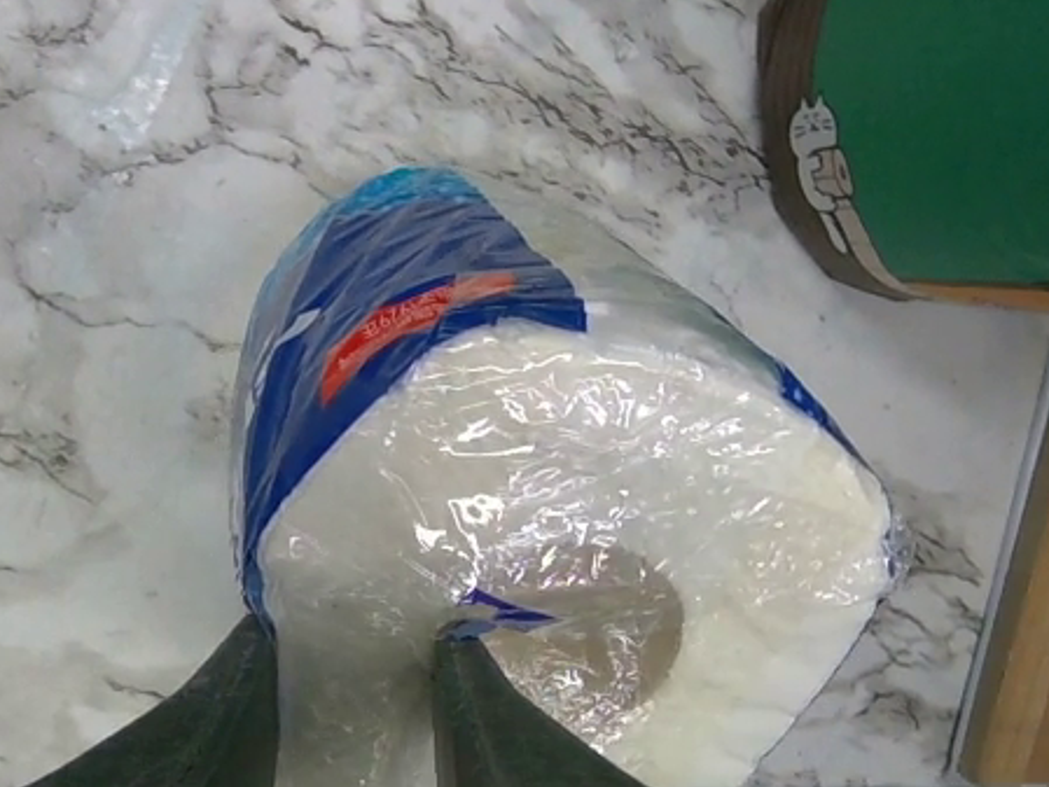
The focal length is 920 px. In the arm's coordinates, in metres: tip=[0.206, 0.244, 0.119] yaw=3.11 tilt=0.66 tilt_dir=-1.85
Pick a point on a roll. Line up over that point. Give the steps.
Roll: at (503, 435)
Where the gripper would land: (361, 637)
Gap right in the image ≈ 0.018 m
Gap up in the image ≈ 0.035 m
Image right, in the arm's axes = (cos(yaw), sin(yaw)) = (cos(3.11), sin(3.11)) = (-1.000, 0.032)
Image up, in the arm's axes = (-sin(yaw), cos(yaw)) = (-0.032, -1.000)
Move = gap right · image right + gap up · image up = 0.018 · (-1.000, 0.032) + 0.035 · (-0.032, -1.000) = (-0.019, -0.034) m
Target = tip + move = (0.206, 0.244) + (-0.019, -0.034) = (0.187, 0.210) m
Length of the move = √((-0.019)² + (-0.034)²) = 0.039 m
Lined up to begin with (within 0.02 m)? 0.039 ≥ 0.02, so no
